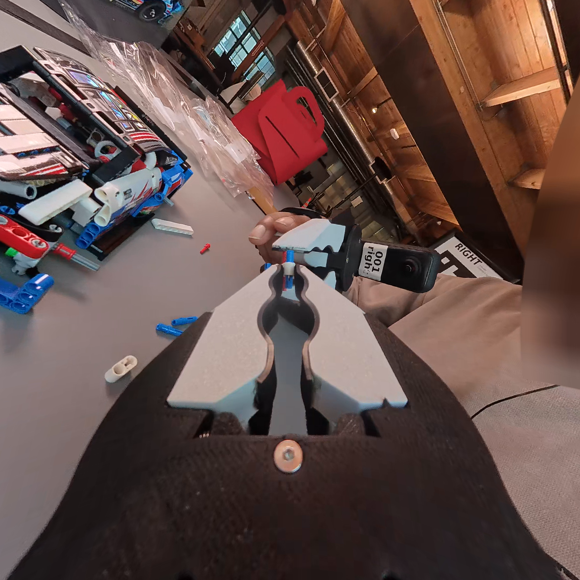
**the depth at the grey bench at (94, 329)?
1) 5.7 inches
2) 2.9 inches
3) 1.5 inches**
1)

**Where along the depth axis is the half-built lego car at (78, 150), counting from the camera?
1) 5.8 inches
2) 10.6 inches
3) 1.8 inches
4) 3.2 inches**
1)

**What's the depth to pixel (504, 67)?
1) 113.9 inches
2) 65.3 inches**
1)

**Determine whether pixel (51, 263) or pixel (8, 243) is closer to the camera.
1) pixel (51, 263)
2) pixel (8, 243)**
2)

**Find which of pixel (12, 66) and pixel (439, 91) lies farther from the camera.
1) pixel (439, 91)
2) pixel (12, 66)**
1)

